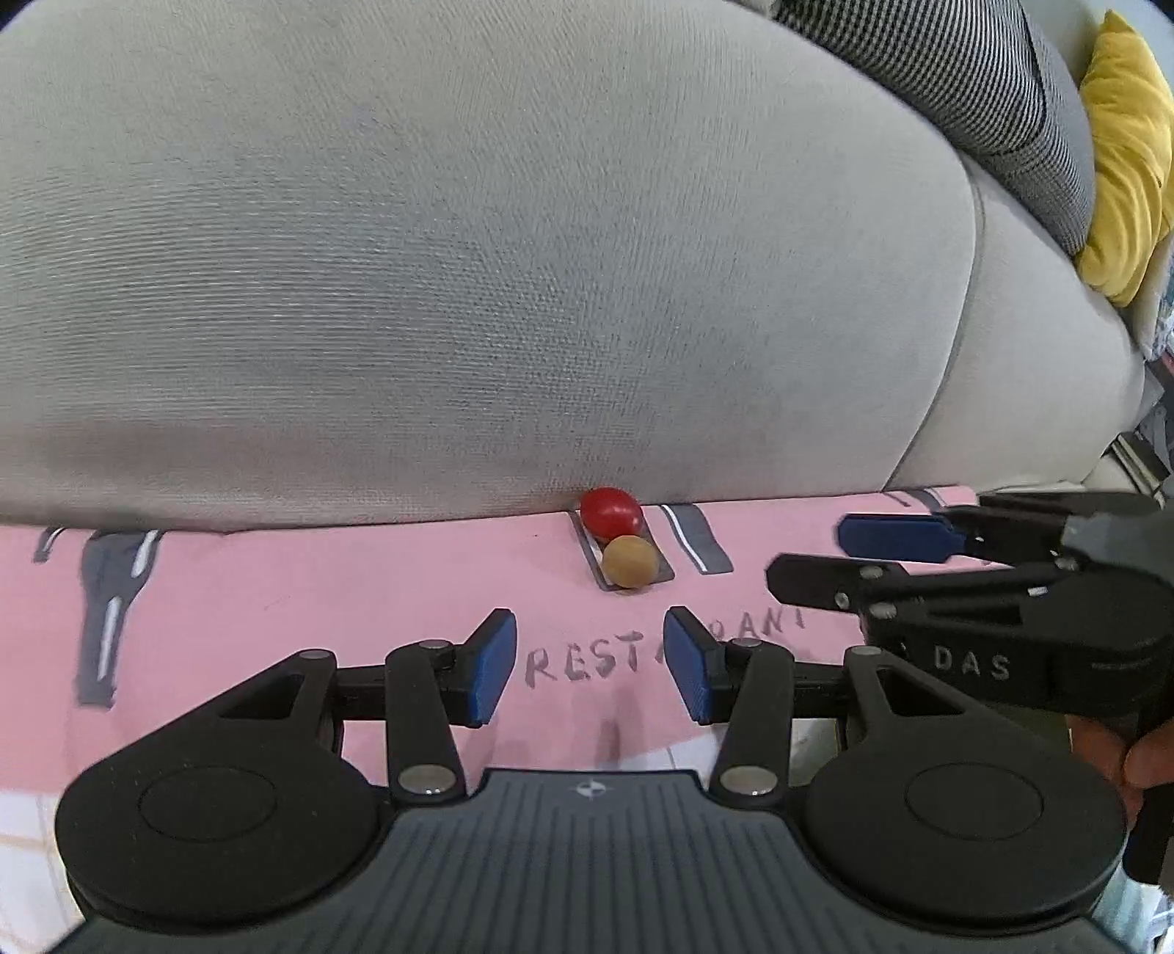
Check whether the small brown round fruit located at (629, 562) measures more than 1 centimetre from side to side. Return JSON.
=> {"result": true}
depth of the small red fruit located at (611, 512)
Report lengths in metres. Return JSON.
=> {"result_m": 0.284}
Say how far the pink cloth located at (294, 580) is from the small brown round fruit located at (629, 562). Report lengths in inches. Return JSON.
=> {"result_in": 6.4}
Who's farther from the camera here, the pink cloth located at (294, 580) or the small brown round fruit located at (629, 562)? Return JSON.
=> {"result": "small brown round fruit"}
